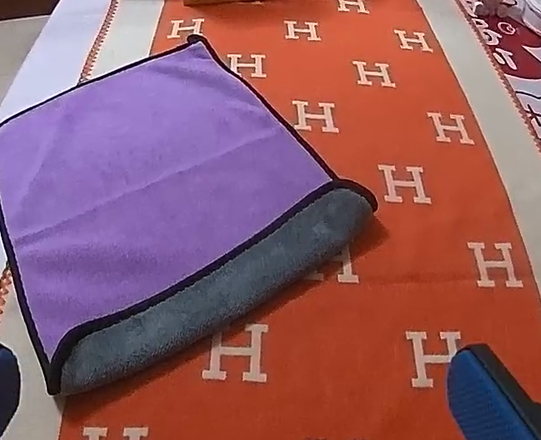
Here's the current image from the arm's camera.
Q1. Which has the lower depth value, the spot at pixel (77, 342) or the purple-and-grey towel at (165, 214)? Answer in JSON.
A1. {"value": "spot at pixel (77, 342)"}

